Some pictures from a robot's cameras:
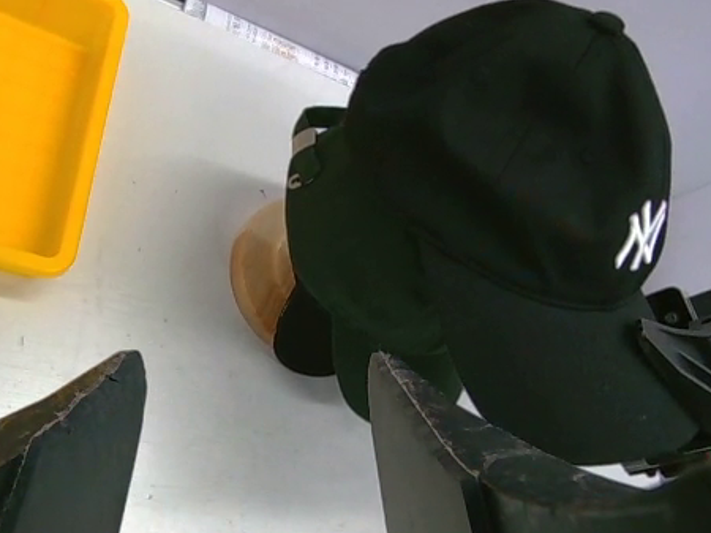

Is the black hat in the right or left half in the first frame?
right
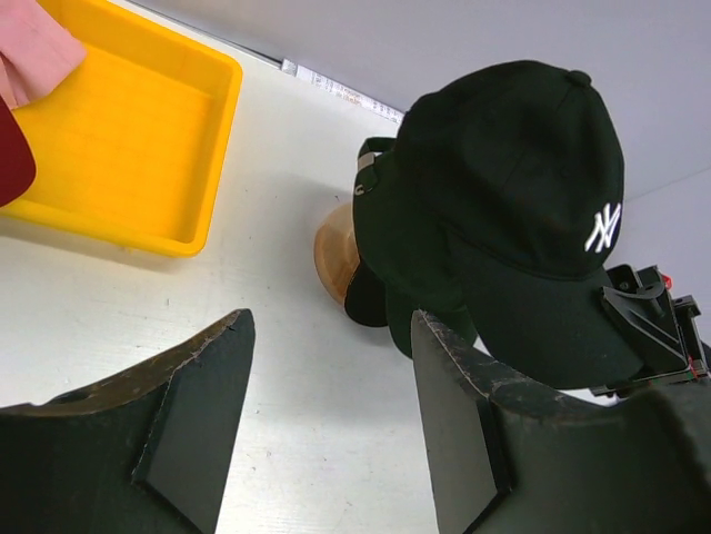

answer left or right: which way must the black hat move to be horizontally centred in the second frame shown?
left
